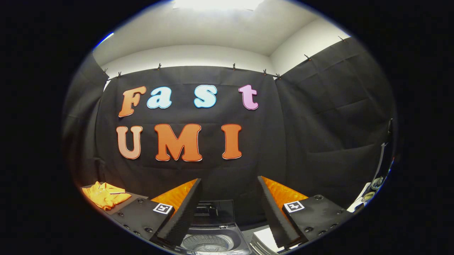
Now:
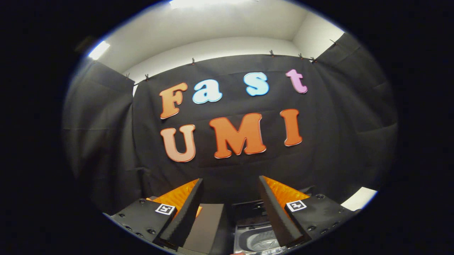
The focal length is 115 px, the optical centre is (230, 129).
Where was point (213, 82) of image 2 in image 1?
[167, 90]
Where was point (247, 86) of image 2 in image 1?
[196, 98]
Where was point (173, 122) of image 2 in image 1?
[127, 121]
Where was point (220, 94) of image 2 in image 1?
[170, 102]
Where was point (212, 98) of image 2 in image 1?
[162, 105]
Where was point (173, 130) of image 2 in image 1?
[125, 129]
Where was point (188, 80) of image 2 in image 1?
[149, 85]
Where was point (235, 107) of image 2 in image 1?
[180, 116]
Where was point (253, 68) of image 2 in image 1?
[207, 81]
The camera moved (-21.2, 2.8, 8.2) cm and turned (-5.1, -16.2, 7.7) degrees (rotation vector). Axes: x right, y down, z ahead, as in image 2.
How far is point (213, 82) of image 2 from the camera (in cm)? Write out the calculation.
In image 1: (167, 90)
Lens distortion: too large to triangulate
Depth by eye ≈ 86.3 cm
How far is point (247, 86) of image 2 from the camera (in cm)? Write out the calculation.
In image 1: (196, 98)
Lens distortion: too large to triangulate
Depth by eye ≈ 84.3 cm
